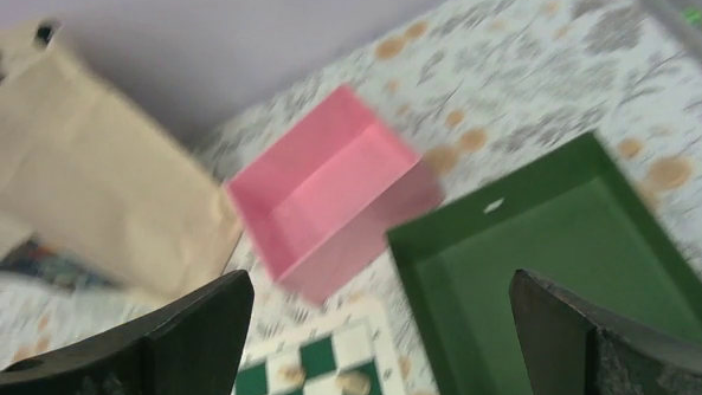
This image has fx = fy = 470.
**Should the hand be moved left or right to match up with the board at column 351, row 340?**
left

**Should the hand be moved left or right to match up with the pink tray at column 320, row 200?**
left

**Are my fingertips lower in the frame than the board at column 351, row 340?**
no

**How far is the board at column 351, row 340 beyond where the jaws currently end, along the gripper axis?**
roughly 0.110 m

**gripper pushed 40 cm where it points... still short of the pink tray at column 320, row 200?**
no

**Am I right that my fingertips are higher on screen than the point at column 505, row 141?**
no

